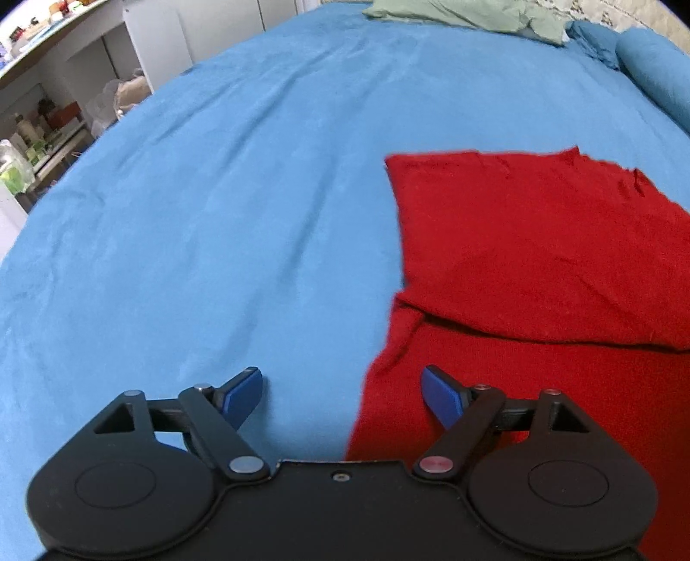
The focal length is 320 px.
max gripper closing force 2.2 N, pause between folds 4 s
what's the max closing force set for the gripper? 2.2 N
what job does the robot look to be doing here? folding a piece of clothing or cloth
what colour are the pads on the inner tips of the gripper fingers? The pads on the finger tips are blue.
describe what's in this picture A black two-fingered gripper is over a bed with a blue sheet and a partly folded red piece of fabric, with more cloth at the far end and a cluttered shelf at the upper left.
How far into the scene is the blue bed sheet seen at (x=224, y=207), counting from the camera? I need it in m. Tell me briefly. The blue bed sheet seen at (x=224, y=207) sits about 0.232 m away.
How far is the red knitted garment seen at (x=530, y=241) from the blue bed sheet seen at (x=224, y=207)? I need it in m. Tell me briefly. The distance is about 0.221 m.
